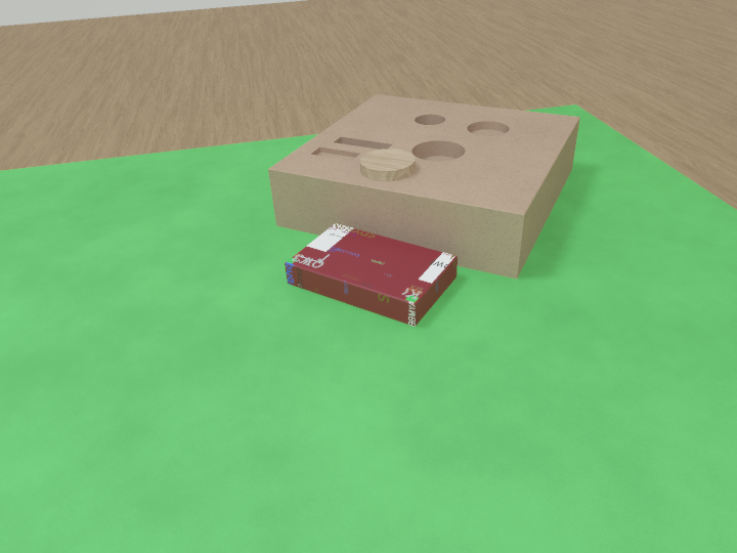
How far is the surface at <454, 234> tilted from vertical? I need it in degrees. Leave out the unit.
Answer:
0
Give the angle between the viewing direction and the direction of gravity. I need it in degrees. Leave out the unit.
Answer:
56
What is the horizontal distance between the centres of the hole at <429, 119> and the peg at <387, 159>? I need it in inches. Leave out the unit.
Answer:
4
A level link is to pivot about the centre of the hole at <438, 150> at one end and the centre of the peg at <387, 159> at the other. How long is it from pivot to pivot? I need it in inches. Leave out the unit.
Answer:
2
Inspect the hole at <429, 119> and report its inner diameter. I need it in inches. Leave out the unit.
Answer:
1
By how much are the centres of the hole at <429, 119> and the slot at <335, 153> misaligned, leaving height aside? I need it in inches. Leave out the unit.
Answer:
4
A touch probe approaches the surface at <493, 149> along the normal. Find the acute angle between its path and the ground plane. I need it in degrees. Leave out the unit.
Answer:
90
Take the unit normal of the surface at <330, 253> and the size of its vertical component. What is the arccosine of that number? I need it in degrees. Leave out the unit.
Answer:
0
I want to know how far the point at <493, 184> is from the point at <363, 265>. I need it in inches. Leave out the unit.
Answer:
4
